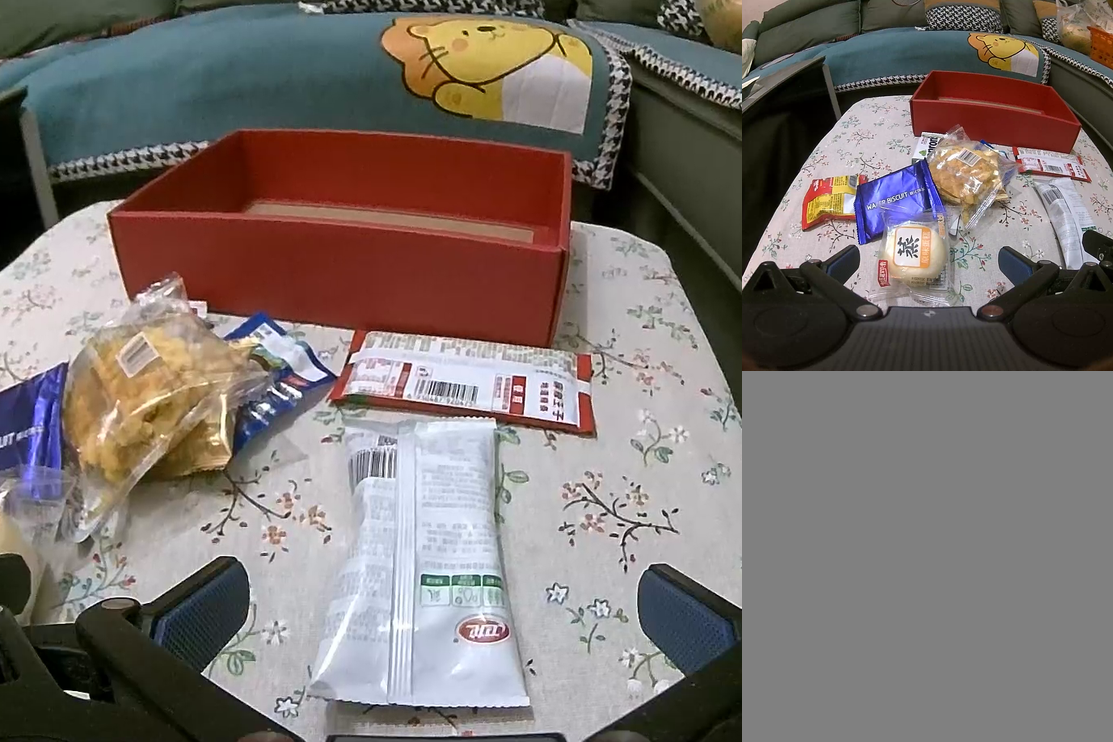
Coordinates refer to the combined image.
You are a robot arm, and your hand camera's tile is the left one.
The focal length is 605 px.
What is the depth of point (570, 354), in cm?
33.3
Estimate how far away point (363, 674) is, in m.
0.188
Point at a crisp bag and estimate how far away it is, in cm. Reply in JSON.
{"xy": [154, 385], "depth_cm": 23.7}
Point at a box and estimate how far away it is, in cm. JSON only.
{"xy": [340, 264], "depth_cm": 32.2}
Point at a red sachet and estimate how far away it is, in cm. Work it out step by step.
Pixel: (466, 382)
Endpoints: (347, 361), (588, 394)
Size in the image = sqrt((588 - 347)**2 + (394 - 361)**2) = 243 px
Physical size ~ 12.9 cm
Distance = focal length * physical size / size in the image = 605 * 12.9 / 243 = 32.1 cm
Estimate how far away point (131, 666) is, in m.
0.068
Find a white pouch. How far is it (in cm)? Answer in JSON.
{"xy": [421, 555], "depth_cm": 21.7}
